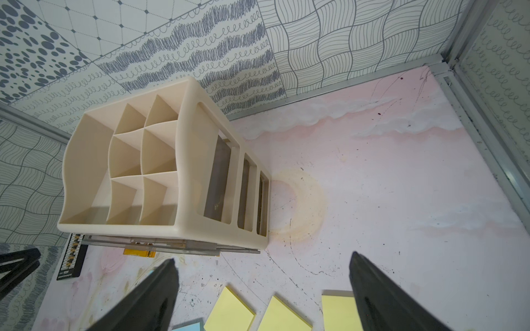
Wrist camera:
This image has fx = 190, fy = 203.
1. Please give the horizontal and the vertical move that line up the jaws with the outermost yellow sticky note located at (230, 316). Roughly is fine.
Left: 60 millimetres, then down: 310 millimetres.
2. How far left or right of the fingertips is the thin divider located at (126, 143)? Roughly is fine.
Left: 193 millimetres.
3. how far in front of the tool tip is the outermost yellow sticky note located at (230, 316), along the approach
Roughly is fine.
128 millimetres.
